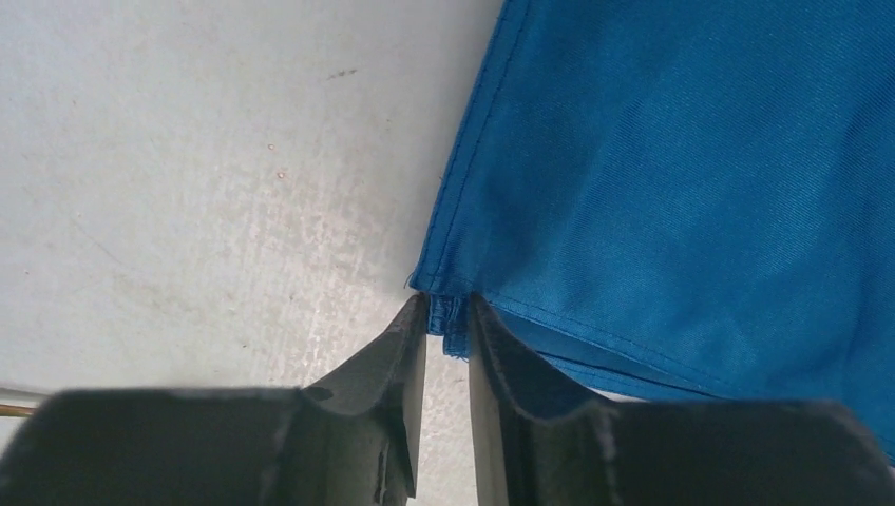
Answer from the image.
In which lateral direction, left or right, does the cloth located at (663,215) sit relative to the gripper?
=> right
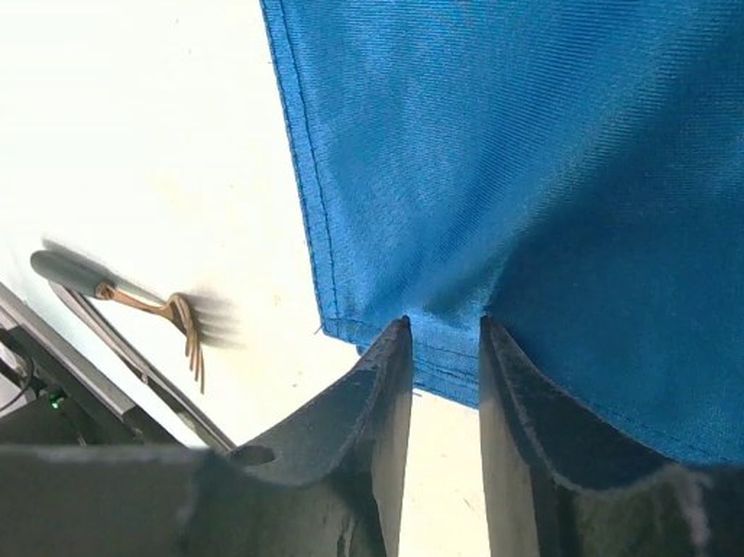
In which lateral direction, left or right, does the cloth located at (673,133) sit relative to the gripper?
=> right
